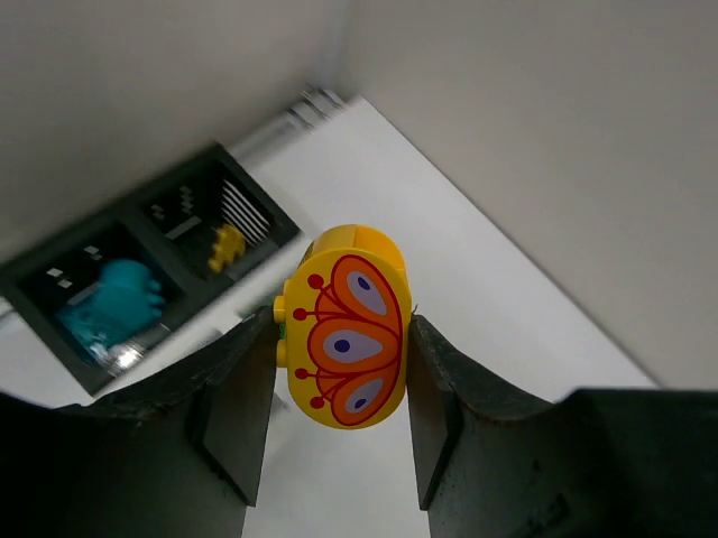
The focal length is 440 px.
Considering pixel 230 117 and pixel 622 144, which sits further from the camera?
pixel 230 117

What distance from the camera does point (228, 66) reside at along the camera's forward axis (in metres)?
0.438

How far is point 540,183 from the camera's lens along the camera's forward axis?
51.4 centimetres

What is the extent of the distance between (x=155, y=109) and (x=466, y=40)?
320 mm

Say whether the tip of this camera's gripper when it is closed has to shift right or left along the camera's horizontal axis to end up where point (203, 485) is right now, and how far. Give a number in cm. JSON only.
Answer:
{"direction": "left", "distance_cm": 2.1}

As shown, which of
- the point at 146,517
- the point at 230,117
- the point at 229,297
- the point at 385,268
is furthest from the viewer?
the point at 230,117

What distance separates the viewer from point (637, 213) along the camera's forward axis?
0.459 metres

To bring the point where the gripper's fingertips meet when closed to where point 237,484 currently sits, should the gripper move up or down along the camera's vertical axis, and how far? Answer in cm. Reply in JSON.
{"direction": "down", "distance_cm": 3.1}

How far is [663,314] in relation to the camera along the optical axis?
1.697 feet

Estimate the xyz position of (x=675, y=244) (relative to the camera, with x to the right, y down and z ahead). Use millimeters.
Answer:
(329, -29, 453)

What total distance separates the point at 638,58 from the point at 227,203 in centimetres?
37.9

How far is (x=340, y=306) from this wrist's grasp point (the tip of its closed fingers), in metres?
0.016

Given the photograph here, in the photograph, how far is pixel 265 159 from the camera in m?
0.540

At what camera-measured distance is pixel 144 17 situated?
12.57 inches

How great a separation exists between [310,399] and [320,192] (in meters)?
0.414

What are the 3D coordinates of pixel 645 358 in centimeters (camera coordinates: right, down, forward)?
(38.0, 11.3, 57.8)

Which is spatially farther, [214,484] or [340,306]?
[340,306]

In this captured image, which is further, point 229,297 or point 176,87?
point 176,87

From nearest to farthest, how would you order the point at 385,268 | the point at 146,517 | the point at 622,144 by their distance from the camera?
the point at 146,517 → the point at 385,268 → the point at 622,144

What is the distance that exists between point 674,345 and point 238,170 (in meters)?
0.545

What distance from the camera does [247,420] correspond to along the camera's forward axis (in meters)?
0.107

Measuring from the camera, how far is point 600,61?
0.391 metres

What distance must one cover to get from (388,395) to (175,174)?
27.7 cm

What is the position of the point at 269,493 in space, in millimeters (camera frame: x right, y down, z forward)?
(-81, 201, 399)

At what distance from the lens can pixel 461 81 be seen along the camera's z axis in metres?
0.495

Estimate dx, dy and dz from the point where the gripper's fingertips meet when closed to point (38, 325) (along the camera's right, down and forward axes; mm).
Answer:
(-199, 17, 130)
